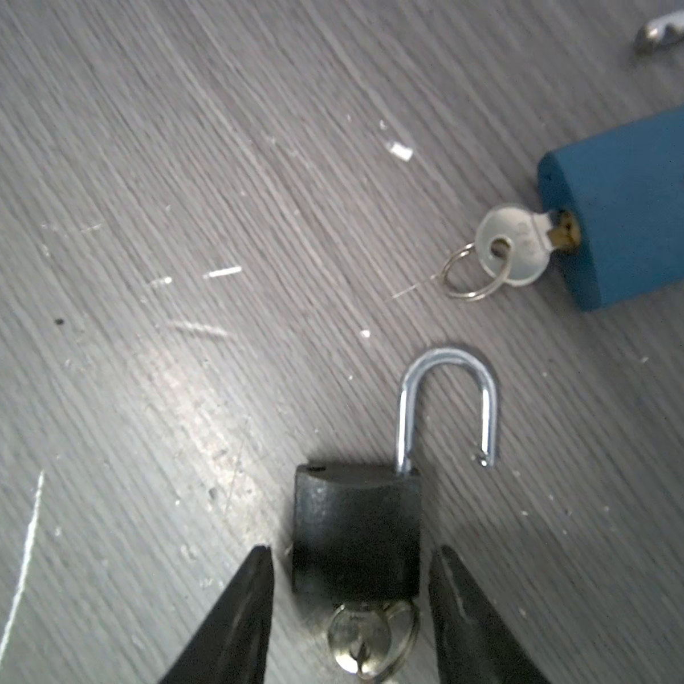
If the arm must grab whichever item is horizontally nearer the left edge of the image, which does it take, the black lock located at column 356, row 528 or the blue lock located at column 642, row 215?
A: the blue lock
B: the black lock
B
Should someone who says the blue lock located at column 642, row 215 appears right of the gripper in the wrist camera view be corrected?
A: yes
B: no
B
